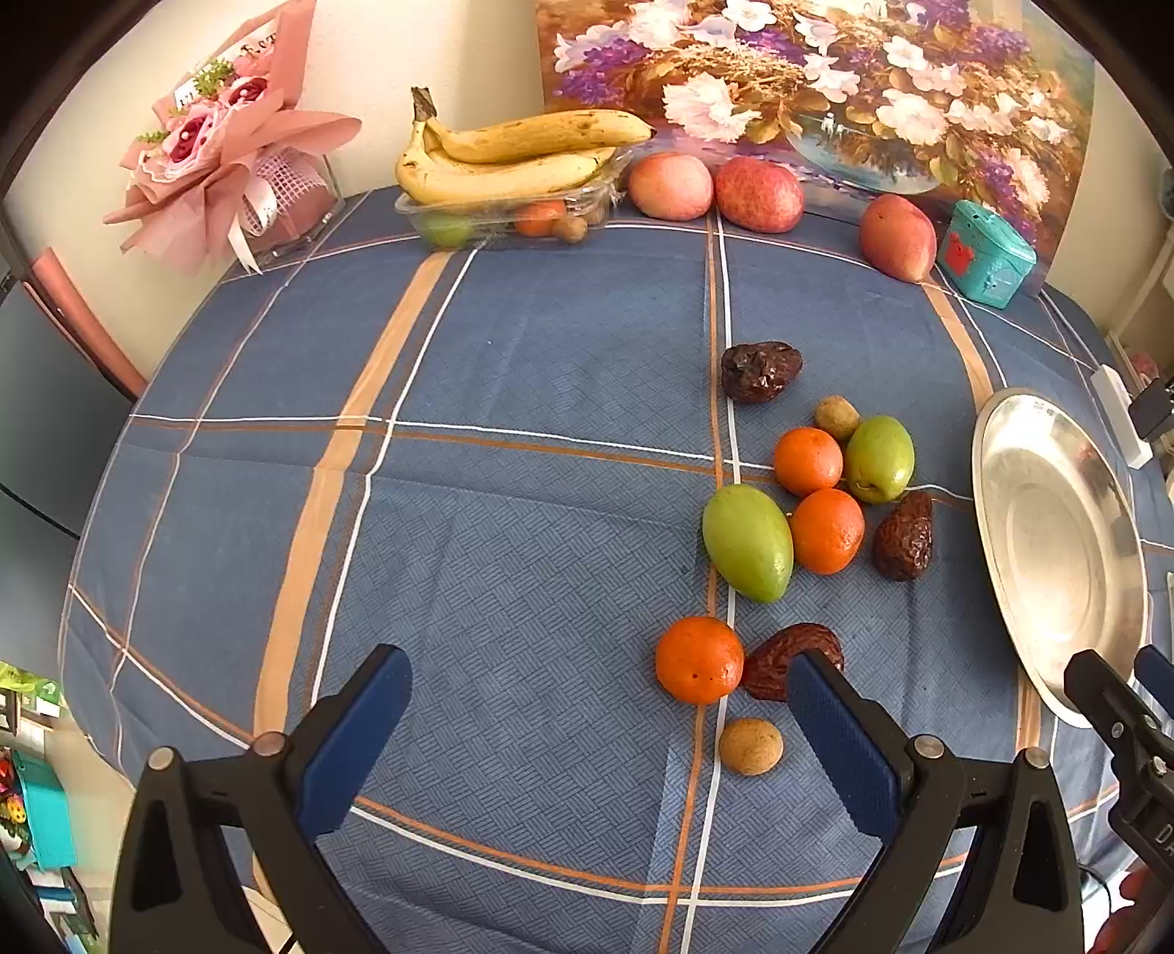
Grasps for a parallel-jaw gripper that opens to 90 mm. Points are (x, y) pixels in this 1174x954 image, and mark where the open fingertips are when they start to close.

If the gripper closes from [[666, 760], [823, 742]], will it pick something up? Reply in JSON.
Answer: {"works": true}

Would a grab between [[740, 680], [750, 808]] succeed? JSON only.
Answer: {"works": false, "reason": "blocked"}

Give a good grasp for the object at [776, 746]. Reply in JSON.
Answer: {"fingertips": [[726, 795], [767, 695]]}

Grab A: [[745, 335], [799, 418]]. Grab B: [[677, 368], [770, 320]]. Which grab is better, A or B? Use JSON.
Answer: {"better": "A", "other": "misses"}

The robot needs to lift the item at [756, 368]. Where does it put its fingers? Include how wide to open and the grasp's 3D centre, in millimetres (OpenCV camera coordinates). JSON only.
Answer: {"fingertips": [[729, 338], [803, 420]], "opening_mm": 70, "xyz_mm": [99, -80, 238]}

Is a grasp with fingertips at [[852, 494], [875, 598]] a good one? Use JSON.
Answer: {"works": false, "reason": "slips"}

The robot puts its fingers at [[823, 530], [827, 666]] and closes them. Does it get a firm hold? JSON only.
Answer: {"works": false, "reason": "finger_hits_object"}

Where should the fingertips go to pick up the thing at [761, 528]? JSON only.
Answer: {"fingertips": [[774, 490], [786, 626]]}

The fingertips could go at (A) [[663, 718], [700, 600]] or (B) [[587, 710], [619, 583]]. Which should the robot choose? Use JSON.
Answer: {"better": "A", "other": "misses"}

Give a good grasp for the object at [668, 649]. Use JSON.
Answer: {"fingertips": [[661, 604], [728, 721]]}

